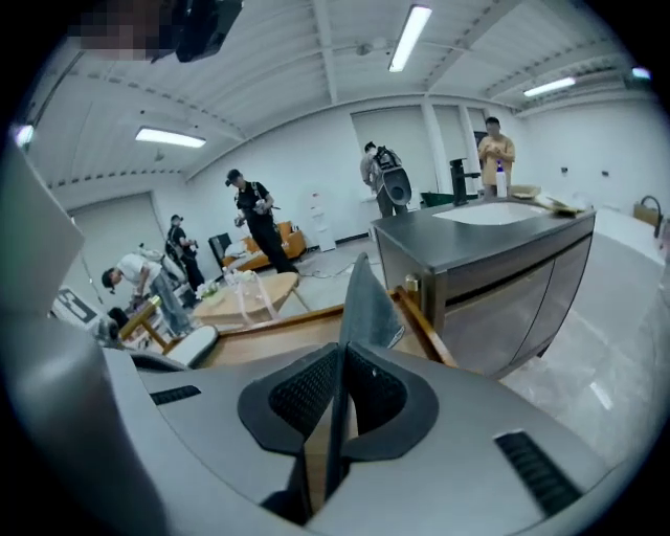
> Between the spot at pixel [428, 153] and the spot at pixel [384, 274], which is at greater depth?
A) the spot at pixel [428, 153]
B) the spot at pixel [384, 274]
A) the spot at pixel [428, 153]
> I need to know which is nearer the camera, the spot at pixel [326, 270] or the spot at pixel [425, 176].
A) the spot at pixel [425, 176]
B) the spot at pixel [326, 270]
B) the spot at pixel [326, 270]
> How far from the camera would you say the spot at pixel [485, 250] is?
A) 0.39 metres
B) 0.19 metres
B) 0.19 metres
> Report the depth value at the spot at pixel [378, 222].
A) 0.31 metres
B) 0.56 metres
B) 0.56 metres
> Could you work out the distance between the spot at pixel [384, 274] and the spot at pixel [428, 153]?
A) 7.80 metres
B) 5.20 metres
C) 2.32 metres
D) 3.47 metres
D) 3.47 metres
